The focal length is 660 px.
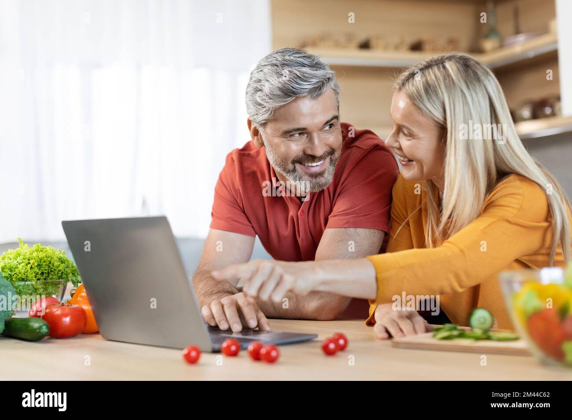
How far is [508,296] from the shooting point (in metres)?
0.79

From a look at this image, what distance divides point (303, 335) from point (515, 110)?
2555 mm

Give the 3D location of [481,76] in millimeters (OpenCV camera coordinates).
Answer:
(412, -281, 1384)

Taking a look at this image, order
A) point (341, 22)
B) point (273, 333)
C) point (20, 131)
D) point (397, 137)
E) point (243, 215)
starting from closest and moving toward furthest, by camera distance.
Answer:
point (273, 333) < point (397, 137) < point (243, 215) < point (20, 131) < point (341, 22)

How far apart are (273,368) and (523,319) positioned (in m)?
0.33

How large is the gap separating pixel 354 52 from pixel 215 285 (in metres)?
1.98

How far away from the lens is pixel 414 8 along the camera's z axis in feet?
11.8

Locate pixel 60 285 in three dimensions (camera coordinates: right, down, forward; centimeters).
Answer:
(-49, 16, 143)

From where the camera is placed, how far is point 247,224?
185cm

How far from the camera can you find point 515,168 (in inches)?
52.2

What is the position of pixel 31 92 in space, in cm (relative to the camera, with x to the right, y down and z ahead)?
(-108, -50, 278)

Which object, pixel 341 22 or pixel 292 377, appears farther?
pixel 341 22

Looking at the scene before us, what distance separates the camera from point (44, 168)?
279cm

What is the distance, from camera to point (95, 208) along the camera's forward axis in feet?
9.40

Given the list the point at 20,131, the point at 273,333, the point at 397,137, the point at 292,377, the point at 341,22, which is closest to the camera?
the point at 292,377

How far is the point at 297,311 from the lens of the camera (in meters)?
1.52

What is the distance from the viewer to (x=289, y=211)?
182cm

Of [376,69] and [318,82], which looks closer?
[318,82]

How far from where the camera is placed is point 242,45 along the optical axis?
3.17 m

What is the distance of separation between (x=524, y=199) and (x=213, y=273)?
0.66 metres

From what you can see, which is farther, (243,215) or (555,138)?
(555,138)

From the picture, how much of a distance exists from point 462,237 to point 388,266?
18cm

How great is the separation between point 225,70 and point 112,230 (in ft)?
7.15
